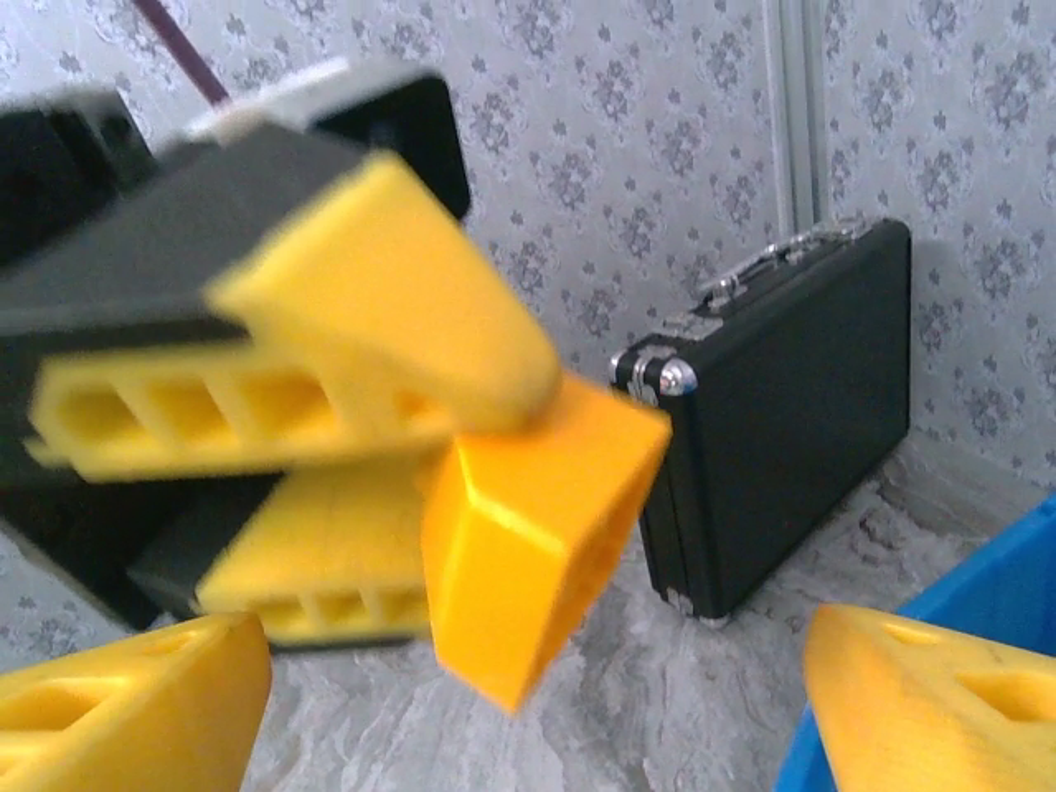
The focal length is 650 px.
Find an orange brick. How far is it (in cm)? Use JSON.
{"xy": [528, 528], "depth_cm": 6.8}
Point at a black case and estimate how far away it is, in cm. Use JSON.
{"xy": [809, 398], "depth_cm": 45.5}
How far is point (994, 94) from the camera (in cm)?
46.1
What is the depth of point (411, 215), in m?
0.082
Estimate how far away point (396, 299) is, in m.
0.075
